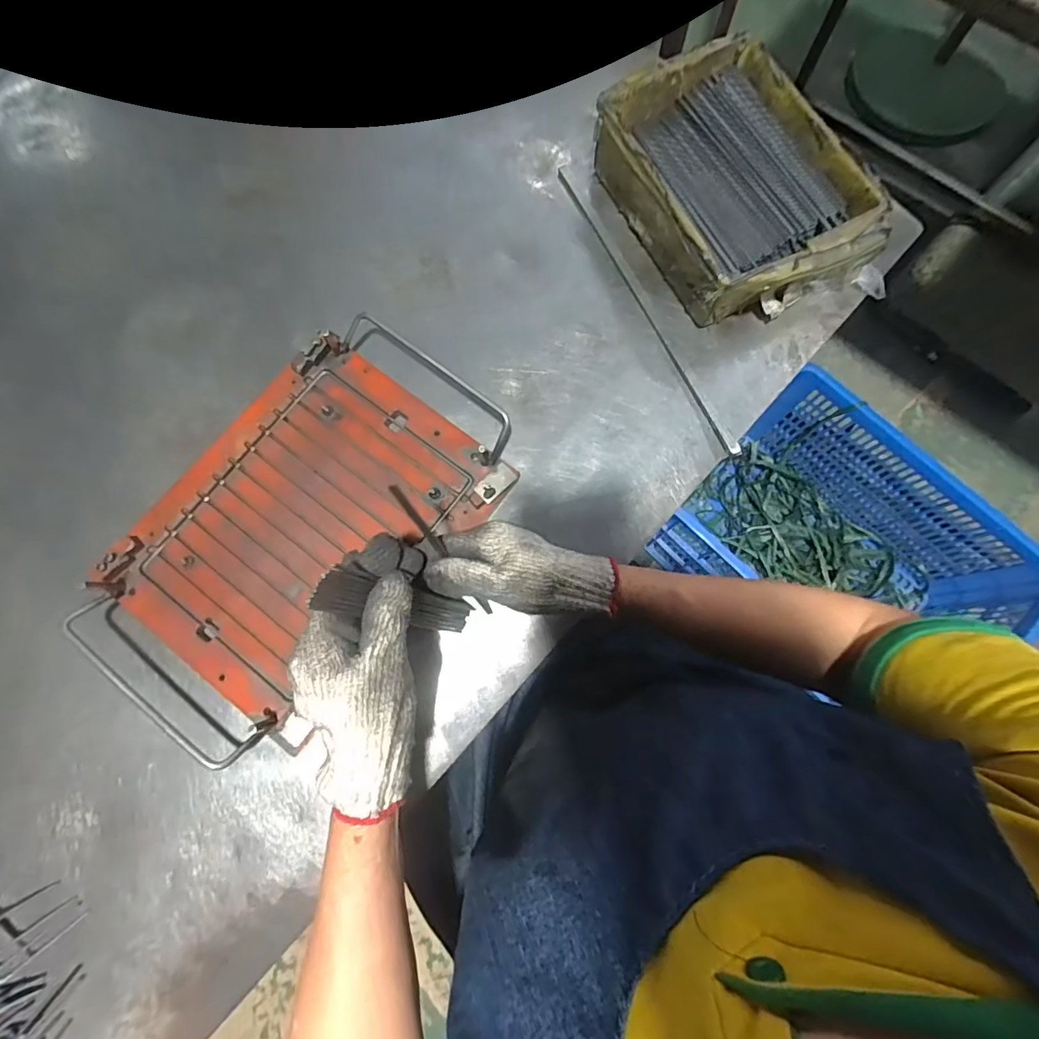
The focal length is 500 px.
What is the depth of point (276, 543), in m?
0.435
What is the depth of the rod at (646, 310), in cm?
51.3
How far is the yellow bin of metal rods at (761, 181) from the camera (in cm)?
49.7
